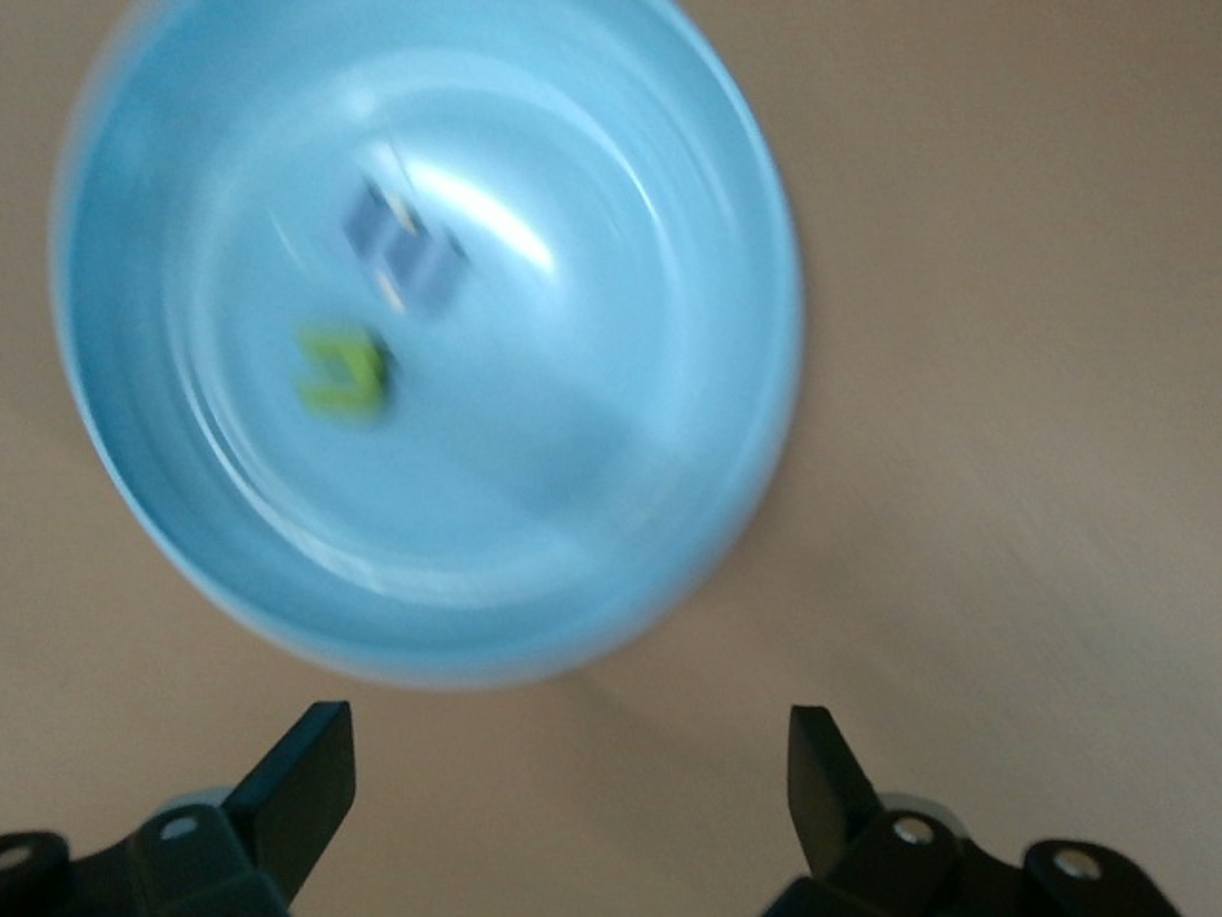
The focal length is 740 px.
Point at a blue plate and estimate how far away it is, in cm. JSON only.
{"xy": [573, 535], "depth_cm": 21.2}
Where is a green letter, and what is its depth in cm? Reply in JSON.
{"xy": [344, 369], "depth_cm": 21.2}
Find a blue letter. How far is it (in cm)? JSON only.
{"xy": [401, 239], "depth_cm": 20.4}
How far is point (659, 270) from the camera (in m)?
0.199
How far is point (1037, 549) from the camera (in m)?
0.211
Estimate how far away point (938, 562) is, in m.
0.214
